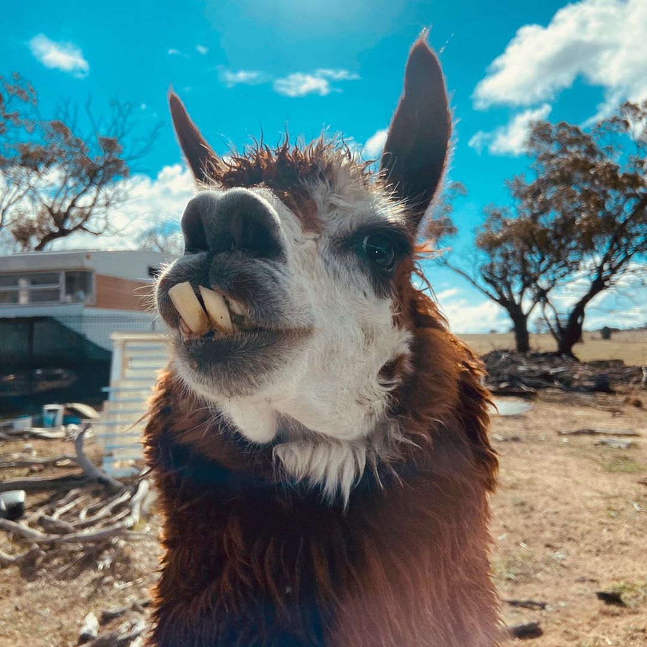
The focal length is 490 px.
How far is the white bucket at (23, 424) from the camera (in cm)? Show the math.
Edge pixels: (11, 423), (32, 423)
True size ≈ 32.3 cm
Size in the image = 32 - 11 = 21 px
Depth = focal length * true size / size in the image = 490 * 32.3 / 21 = 753.7 cm
